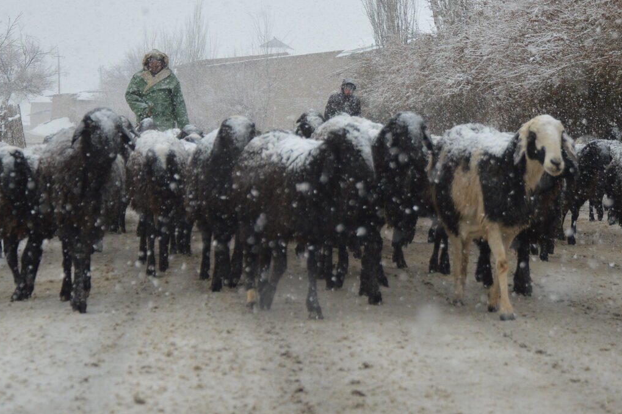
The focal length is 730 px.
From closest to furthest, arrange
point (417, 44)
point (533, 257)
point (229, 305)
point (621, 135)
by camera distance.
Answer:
point (229, 305)
point (533, 257)
point (621, 135)
point (417, 44)

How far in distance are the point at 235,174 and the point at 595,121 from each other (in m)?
10.9

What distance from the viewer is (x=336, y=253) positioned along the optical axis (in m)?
9.37

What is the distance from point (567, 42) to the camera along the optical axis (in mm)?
13533

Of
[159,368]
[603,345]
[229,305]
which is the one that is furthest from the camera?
[229,305]

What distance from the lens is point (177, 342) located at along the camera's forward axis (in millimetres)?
5274

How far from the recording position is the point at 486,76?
55.1 feet

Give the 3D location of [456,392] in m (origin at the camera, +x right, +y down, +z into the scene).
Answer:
(0.87, 1.11, 4.37)

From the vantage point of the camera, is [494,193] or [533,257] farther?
[533,257]

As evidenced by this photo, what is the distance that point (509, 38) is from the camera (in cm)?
1539

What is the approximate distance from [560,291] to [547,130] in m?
2.28

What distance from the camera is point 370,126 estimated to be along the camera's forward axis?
7.38m

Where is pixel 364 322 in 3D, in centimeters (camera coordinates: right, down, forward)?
(43, 93, 592)

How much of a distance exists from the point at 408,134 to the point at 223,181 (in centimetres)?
194

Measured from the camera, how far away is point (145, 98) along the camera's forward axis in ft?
33.4

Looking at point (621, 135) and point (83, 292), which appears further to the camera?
point (621, 135)

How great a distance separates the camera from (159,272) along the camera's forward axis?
8.29 meters

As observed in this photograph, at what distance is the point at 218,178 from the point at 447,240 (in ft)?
9.87

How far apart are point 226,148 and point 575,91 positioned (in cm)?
1044

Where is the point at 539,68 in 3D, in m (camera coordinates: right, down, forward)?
(4.55, -2.77, 14.25)

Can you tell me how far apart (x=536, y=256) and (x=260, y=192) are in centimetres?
532

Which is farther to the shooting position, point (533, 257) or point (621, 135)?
point (621, 135)

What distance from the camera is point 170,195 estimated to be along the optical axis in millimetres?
8143
